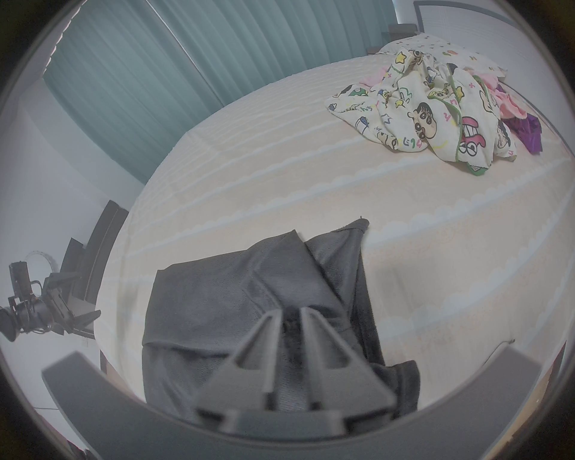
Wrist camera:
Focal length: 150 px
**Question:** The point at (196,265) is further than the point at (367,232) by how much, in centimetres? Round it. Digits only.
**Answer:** 7

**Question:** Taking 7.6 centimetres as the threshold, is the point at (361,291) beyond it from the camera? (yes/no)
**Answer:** Yes

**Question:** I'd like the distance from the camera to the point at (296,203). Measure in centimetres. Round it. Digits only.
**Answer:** 18

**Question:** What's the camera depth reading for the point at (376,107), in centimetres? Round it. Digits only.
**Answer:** 18

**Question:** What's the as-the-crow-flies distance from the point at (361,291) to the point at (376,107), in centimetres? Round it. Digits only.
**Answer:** 26

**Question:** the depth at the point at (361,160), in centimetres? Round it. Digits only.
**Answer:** 17

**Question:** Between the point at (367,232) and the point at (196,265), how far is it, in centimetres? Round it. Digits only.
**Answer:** 22

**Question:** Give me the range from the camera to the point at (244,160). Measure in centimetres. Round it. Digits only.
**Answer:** 28

